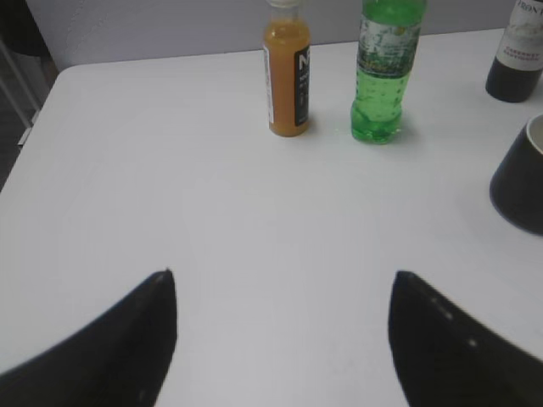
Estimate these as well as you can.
Q: What's the distance from my viewpoint to pixel (309, 111)? [centimetres]
A: Along the camera's viewing axis, pixel (309, 111) is 53.6 centimeters out.
Q: How much depth separates pixel (413, 299) from pixel (19, 195)? [centimetres]
A: Relative to the camera, pixel (19, 195) is deeper than pixel (413, 299) by 33.6 centimeters.
Q: Can you tell how far pixel (365, 68) is from the camera? [centimetres]
A: From where the picture was taken, pixel (365, 68) is about 42.3 centimeters away.
Q: Can you tell how far pixel (255, 273) is from the camera? [centimetres]
A: The camera sees pixel (255, 273) at a depth of 37.1 centimeters.
Q: How far off is pixel (309, 111) from pixel (200, 267)? [centimetres]
A: The 3D distance between pixel (200, 267) and pixel (309, 111) comes to 26.0 centimeters.
Q: Please tell me the depth of pixel (447, 231) as seen from the camera. [centimetres]
A: Pixel (447, 231) has a depth from the camera of 39.9 centimeters.
